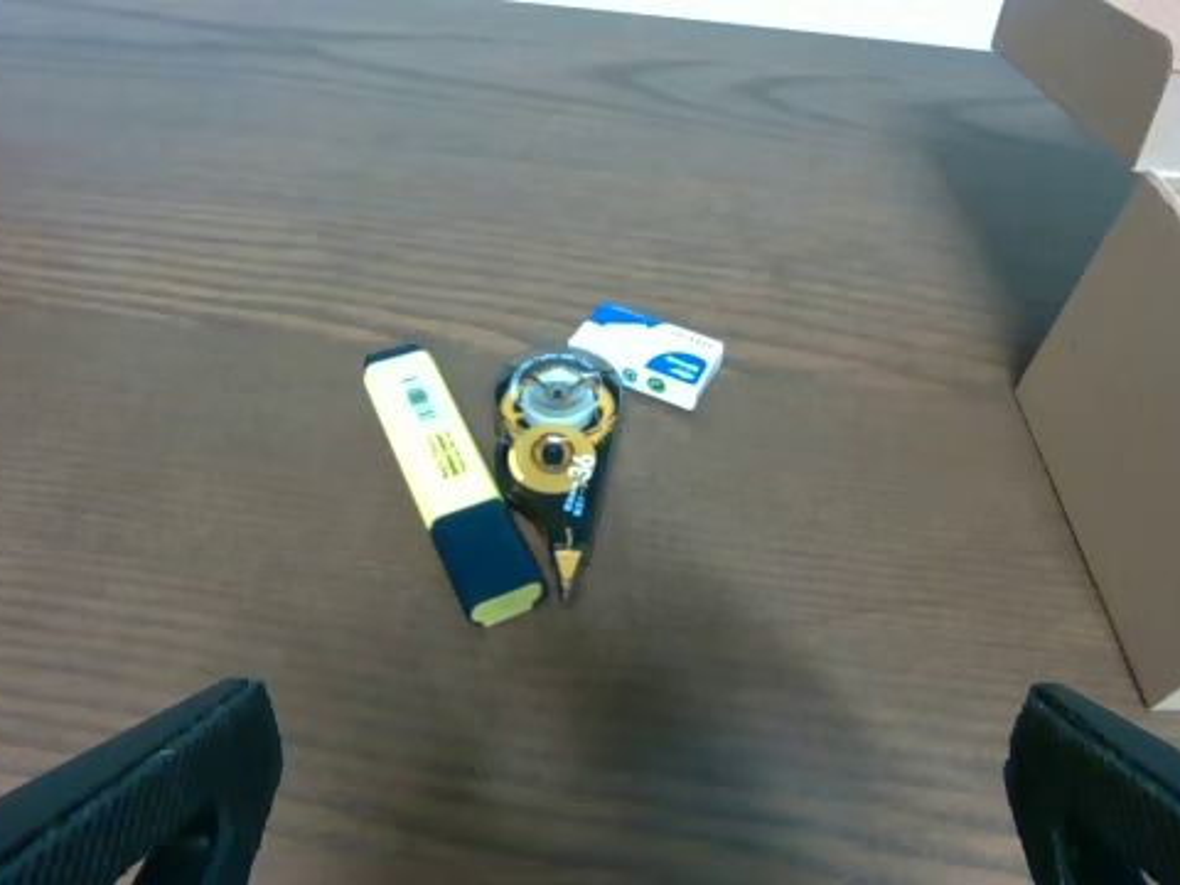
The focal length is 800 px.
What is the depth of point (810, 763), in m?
0.22
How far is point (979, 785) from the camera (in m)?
0.22
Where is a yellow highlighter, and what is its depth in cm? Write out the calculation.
Location: (492, 569)
Edges: (413, 498), (485, 466)
Size in pixels = sqrt((485 - 413)^2 + (498 - 466)^2) = 79 px
True size: about 2.4 cm
Distance = focal length * true size / size in pixels = 800 * 2.4 / 79 = 24.3 cm
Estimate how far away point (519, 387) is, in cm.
28.5
